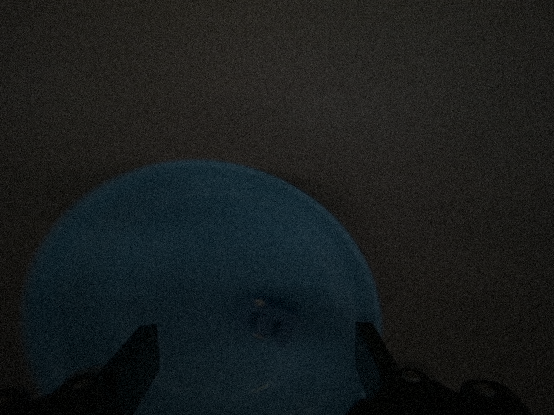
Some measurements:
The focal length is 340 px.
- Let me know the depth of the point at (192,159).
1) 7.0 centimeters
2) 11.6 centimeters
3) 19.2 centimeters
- 3
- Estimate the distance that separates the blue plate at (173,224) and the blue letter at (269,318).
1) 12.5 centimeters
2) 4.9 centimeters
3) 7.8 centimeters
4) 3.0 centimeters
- 3
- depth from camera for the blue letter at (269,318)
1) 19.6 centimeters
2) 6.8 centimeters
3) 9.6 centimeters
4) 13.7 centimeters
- 1
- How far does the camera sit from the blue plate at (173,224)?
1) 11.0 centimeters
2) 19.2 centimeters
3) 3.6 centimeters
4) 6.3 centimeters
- 2
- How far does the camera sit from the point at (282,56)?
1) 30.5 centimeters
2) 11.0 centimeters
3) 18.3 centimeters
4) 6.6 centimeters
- 3
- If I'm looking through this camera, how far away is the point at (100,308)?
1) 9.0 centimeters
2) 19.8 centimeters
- 2
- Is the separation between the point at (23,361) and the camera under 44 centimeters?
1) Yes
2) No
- 1
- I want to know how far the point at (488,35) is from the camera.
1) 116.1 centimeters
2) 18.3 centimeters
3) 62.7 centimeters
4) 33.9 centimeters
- 2
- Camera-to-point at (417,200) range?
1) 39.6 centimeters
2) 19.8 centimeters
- 2
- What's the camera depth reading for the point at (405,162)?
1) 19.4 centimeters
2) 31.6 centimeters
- 1
